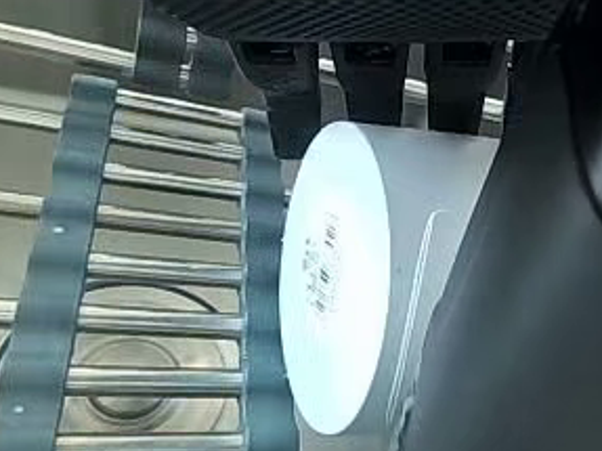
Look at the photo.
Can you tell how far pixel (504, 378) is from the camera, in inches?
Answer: Approximately 2.6 in
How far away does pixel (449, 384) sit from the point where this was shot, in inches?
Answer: Approximately 2.9 in
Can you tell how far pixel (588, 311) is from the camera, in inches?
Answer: Approximately 2.2 in
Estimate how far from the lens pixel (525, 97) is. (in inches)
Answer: Approximately 2.5 in
